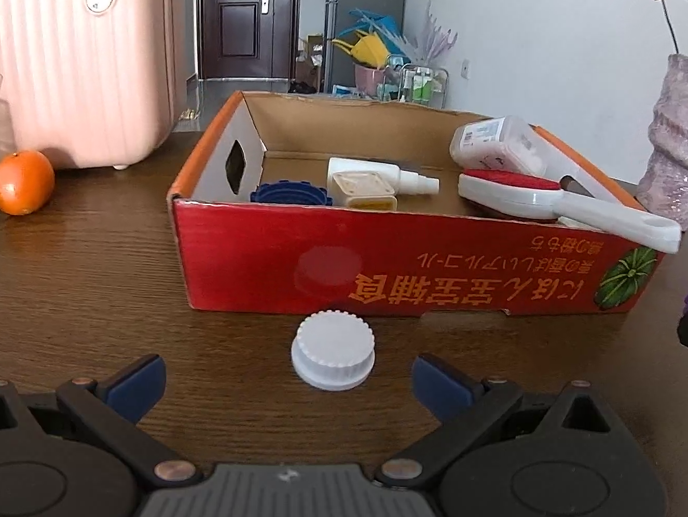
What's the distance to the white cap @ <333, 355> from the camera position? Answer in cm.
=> 17.2 cm
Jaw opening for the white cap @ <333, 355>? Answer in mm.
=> 39 mm
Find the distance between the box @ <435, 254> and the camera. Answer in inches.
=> 7.1 in
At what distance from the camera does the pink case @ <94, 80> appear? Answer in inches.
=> 11.4 in
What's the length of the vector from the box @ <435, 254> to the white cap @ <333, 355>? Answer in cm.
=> 6.9 cm
